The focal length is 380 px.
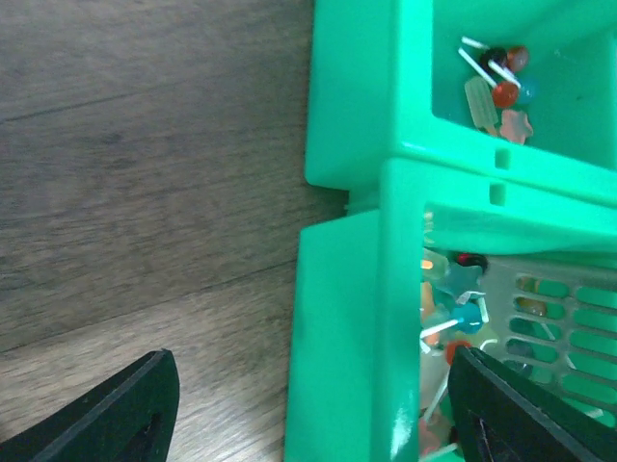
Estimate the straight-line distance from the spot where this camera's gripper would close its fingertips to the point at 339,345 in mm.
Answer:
21

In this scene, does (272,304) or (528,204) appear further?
(272,304)

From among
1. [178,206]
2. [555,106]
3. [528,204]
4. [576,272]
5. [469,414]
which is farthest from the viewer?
[555,106]

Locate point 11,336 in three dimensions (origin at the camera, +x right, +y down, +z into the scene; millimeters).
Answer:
(-95, 32, 118)

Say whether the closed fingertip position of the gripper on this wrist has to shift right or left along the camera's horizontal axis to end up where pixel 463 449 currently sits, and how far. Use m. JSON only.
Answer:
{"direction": "right", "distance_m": 0.034}

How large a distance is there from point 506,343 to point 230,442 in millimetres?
130

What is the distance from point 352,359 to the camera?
0.353 ft

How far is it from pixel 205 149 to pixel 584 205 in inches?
5.25

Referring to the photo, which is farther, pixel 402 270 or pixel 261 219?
pixel 261 219

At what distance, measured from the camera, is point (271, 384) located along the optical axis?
0.496ft

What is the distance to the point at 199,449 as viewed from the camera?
0.138 metres

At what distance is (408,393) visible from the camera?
3.44 inches

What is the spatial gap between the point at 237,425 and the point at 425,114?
129 millimetres

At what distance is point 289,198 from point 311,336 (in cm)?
5.8

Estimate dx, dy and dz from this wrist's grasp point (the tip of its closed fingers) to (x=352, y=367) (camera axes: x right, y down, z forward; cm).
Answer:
(1.1, 0.3, 1.2)

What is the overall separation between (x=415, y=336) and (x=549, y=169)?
6.5cm

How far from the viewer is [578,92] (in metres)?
0.192

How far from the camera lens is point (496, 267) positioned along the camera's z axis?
0.181 meters

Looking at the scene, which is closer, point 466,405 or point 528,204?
point 466,405

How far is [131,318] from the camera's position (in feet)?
0.434

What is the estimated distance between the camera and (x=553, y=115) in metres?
0.200

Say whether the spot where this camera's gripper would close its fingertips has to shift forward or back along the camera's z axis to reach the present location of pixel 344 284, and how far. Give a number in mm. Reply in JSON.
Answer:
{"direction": "forward", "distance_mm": 21}

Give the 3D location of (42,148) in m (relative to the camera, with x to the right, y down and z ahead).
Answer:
(-0.090, -0.029, 0.125)

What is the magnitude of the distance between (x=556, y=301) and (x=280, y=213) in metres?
0.130

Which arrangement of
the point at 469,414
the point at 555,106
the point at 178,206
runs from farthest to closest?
the point at 555,106, the point at 178,206, the point at 469,414

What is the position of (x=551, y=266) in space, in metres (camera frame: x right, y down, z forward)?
(0.109, 0.014, 0.170)

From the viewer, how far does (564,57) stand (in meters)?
0.200
